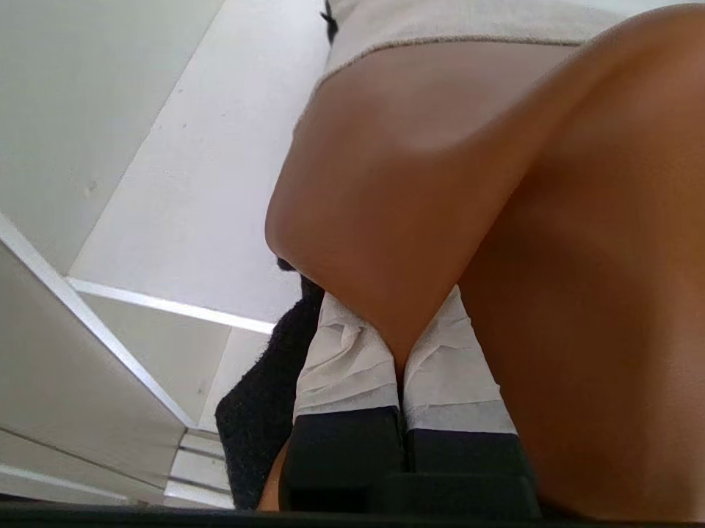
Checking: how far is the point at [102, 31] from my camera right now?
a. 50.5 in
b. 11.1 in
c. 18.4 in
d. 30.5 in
b.
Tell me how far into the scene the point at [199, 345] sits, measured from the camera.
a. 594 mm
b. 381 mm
a.
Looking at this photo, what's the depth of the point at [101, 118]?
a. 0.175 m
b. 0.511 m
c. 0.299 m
c.
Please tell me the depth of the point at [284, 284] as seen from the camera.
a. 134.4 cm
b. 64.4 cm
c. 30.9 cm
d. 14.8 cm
c.
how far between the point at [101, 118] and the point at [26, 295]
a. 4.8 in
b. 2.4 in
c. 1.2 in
a.
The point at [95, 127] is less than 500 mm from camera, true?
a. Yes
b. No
a.
